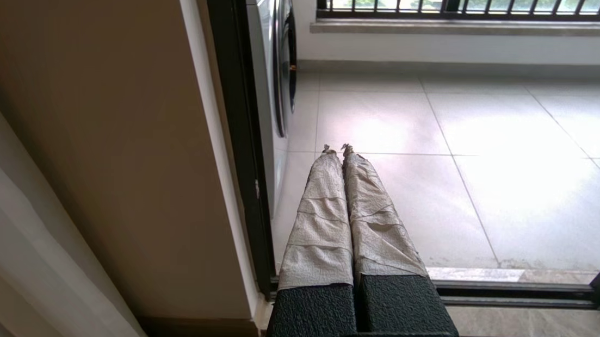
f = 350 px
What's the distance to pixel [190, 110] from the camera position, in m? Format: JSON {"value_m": 0.438}
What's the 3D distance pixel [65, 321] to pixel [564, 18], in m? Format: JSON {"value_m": 2.554}
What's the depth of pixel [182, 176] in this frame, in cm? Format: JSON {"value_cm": 50.3}
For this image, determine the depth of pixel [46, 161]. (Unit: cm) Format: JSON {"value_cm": 46.3}
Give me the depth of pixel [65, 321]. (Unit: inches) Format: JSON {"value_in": 18.7}
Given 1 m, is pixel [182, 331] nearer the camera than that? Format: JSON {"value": true}
